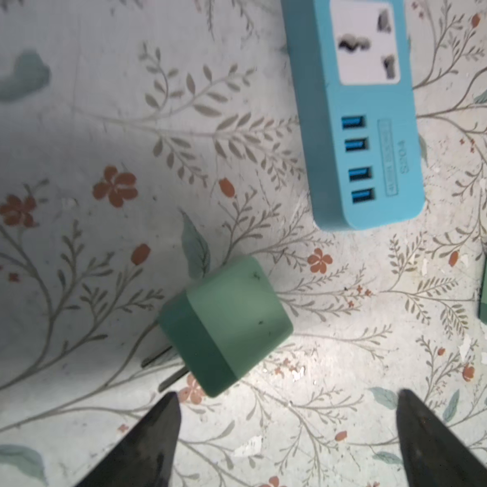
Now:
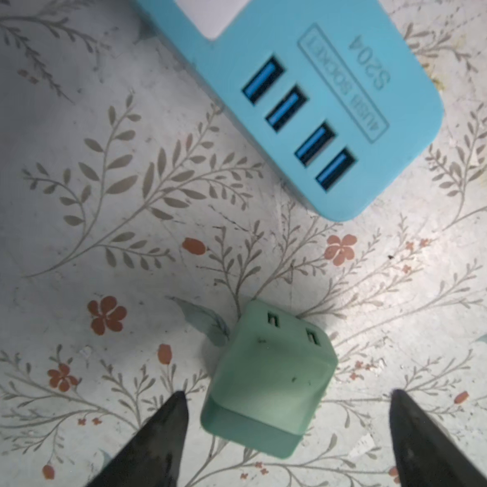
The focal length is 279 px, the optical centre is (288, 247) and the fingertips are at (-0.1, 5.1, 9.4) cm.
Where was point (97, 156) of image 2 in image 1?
[204, 81]
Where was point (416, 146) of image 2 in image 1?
[403, 215]
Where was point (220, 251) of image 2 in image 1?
[242, 205]
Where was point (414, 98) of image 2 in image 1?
[413, 190]
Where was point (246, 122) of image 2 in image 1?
[335, 134]
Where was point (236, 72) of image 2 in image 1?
[344, 107]
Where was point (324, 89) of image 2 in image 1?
[378, 150]
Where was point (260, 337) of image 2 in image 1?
[257, 273]
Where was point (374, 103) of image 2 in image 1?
[396, 177]
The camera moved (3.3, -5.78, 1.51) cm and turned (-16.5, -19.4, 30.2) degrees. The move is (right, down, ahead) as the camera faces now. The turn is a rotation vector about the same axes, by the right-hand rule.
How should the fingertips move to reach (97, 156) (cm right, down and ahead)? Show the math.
In image 1: (204, 81)
Lens distortion: small
With the camera's turn undone = (204, 81) rotated by (16.5, 19.4, -30.2) degrees = (190, 30)
Disparity in y = 30 − 156 = -126 px
Pixels from centre = 30 − 247 = -217 px
Depth = (focal length × move down − pixels from centre × move ahead) ÷ disparity = (279 × (-5.78) − (-217) × 1.51) ÷ (-126) = (-1612.62 − (-327.67)) ÷ (-126) = -1284.95 ÷ (-126) = 10.2 cm
Right of the camera ≈ -7.0 cm
Down from the camera ≈ -3.1 cm
Offset = (right, down, depth) − fingertips = (-7.0, -3.1, 10.2) − (-0.1, 5.1, 9.4) = (-6.9, -8.2, 0.8) cm
Between the fingers? no
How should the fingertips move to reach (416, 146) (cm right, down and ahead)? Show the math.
In image 1: (403, 215)
Lens distortion: small
With the camera's turn undone = (403, 215) rotated by (16.5, 19.4, -30.2) degrees = (485, 6)
Disparity in y = 6 − 146 = -140 px
Pixels from centre = 6 − 247 = -241 px
Depth = (focal length × move down − pixels from centre × move ahead) ÷ disparity = (279 × (-5.78) − (-241) × 1.51) ÷ (-140) = (-1612.62 − (-363.91)) ÷ (-140) = -1248.71 ÷ (-140) = 8.9 cm
Right of the camera = (x − centre x) × depth ÷ focal length = (416 − 288) × 8.9 ÷ 279 = 4.1 cm
Down from the camera = (y − centre y) × depth ÷ focal length = (146 − 247) × 8.9 ÷ 279 = -3.2 cm
Offset = (right, down, depth) − fingertips = (4.1, -3.2, 8.9) − (-0.1, 5.1, 9.4) = (4.2, -8.3, -0.5) cm
Between the fingers? no
